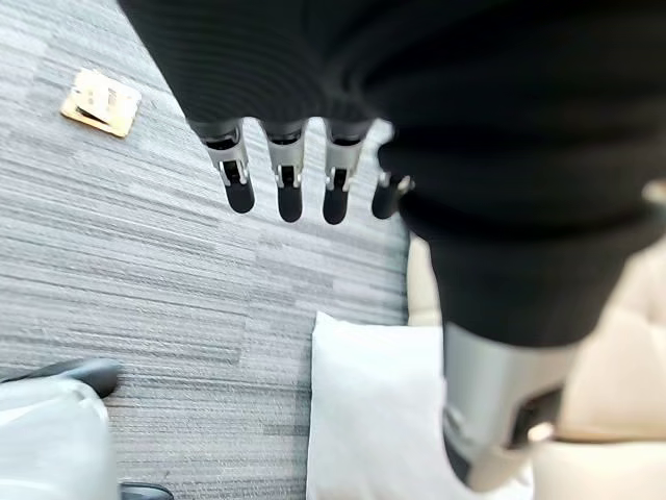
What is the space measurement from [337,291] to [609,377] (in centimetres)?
47.5

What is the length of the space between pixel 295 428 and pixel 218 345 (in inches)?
8.37

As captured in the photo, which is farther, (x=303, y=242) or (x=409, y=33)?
(x=303, y=242)

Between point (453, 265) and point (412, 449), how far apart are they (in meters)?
0.524

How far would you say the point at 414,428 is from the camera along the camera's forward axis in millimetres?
498

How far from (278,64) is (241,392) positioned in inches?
23.73

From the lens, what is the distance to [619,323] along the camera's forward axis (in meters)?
0.498

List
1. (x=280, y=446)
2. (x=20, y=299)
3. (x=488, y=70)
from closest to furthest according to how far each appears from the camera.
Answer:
1. (x=488, y=70)
2. (x=20, y=299)
3. (x=280, y=446)

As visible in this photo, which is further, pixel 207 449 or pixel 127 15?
pixel 207 449

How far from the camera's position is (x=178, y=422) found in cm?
53.4

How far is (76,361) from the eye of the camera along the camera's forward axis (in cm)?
48.2

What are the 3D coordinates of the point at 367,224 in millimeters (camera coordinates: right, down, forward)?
(67, -107, 788)

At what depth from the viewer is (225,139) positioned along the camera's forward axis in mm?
122

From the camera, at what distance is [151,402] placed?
521mm

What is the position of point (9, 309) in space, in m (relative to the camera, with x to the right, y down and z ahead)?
(-0.468, 0.059, 0.458)

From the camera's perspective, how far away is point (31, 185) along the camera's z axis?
0.500 meters

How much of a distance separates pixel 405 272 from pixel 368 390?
1.117 ft

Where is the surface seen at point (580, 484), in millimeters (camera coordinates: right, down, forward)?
(328, 296, 443)

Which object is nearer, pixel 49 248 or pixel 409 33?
pixel 409 33

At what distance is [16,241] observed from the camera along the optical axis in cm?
47.8

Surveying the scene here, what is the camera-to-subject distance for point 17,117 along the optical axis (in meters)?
0.509

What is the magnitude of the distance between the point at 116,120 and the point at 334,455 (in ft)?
2.346

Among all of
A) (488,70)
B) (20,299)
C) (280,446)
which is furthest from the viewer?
(280,446)
